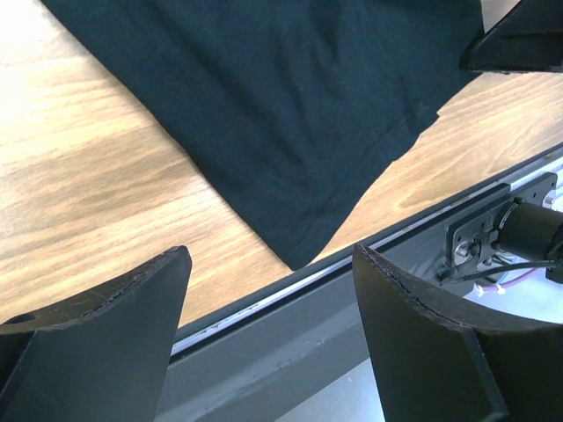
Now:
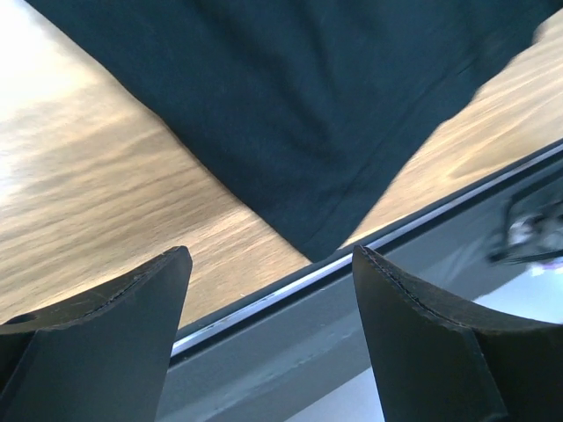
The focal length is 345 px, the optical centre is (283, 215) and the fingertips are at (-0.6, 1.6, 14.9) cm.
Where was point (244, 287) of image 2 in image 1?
[236, 291]
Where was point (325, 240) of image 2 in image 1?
[303, 252]
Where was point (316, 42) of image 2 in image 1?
[297, 102]
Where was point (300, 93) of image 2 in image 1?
[285, 138]
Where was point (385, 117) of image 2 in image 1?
[348, 157]
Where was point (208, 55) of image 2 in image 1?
[222, 109]
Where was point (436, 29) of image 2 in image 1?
[382, 96]
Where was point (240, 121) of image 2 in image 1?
[242, 156]
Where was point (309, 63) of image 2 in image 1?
[292, 116]
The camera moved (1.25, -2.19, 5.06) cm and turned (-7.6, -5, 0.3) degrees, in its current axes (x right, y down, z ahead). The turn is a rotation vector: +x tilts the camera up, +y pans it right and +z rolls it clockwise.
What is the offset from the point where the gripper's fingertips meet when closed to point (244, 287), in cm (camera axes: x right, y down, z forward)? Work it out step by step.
Same point in image 1: (236, 291)
Lens distortion: small
With the camera's turn undone = (236, 291) rotated by (7.6, 5, -0.3) degrees = (267, 244)
Parallax in y = 244 - 287 = -43 px
Pixels from centre = 244 - 215 = 29 px
Depth = (focal length × move down - pixels from centre × move ahead) / parallax = (345 × (-2.19) - 29 × 5.06) / (-43) = (-755.55 - 146.74) / (-43) = -902.29 / (-43) = 21.0 cm
Right of the camera = (x - centre x) × depth / focal length = (244 - 283) × 21.0 / 345 = -2.4 cm
Down from the camera = (y - centre y) × depth / focal length = (287 - 215) × 21.0 / 345 = 4.4 cm
Offset = (right, down, depth) - fingertips = (-2.4, 4.4, 21.0) - (-0.6, 1.6, 14.9) = (-1.8, 2.8, 6.1) cm
If I closed now, would that point be between the fingertips? no
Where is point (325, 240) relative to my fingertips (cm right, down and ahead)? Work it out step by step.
Same point in image 1: (303, 252)
Lens distortion: small
With the camera's turn undone = (303, 252) rotated by (7.6, 5, -0.3) degrees = (333, 206)
Parallax in y = 206 - 240 = -34 px
Pixels from centre = 206 - 215 = -9 px
Depth = (focal length × move down - pixels from centre × move ahead) / parallax = (345 × (-2.19) - (-9) × 5.06) / (-34) = (-755.55 - (-45.54)) / (-34) = -710.01 / (-34) = 20.9 cm
Right of the camera = (x - centre x) × depth / focal length = (325 - 283) × 20.9 / 345 = 2.5 cm
Down from the camera = (y - centre y) × depth / focal length = (240 - 215) × 20.9 / 345 = 1.5 cm
Offset = (right, down, depth) - fingertips = (2.5, 1.5, 20.9) - (-0.6, 1.6, 14.9) = (3.1, -0.1, 6.0) cm
If I closed now, would that point be between the fingertips? no
